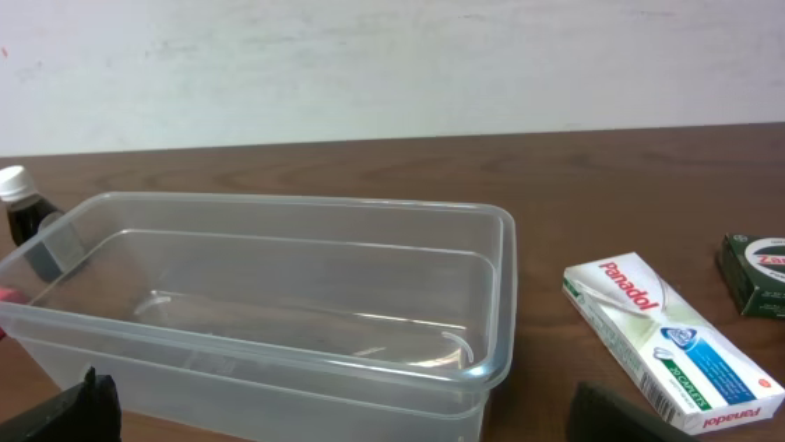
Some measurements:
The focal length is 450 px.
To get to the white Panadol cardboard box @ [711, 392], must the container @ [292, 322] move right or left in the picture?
right
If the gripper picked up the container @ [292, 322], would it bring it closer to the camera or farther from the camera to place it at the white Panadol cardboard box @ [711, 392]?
closer
